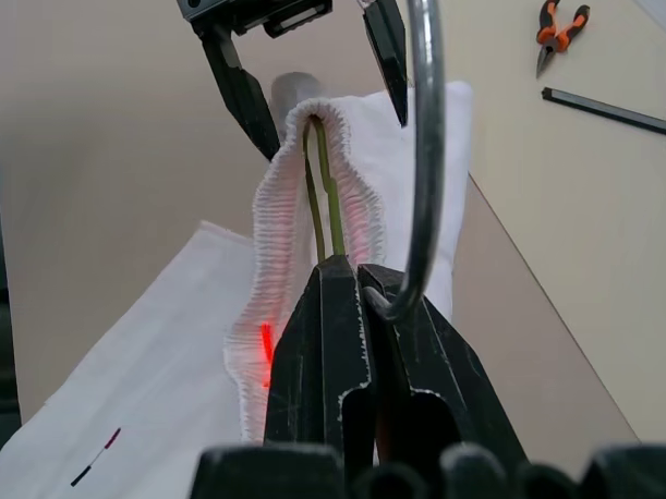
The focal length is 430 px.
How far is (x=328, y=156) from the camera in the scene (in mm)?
157

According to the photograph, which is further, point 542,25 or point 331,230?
point 542,25

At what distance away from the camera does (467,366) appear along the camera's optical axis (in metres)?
0.063

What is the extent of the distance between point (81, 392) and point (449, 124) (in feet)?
1.225

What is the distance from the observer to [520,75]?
1.534 ft

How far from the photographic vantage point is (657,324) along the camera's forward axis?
35.4cm

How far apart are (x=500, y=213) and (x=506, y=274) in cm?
6.0

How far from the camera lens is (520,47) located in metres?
0.489

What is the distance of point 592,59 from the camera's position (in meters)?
0.494

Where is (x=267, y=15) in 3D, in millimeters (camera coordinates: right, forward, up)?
(-35, 226, 125)

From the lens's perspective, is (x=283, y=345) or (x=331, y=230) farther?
(x=331, y=230)

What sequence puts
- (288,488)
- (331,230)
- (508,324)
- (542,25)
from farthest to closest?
(542,25), (508,324), (331,230), (288,488)

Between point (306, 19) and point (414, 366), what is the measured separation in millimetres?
233

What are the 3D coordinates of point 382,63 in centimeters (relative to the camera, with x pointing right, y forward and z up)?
(2.6, 22.6, 9.8)

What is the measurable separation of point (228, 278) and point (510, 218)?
24.6cm

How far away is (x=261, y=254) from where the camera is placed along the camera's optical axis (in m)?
0.156

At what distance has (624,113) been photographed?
0.457 metres
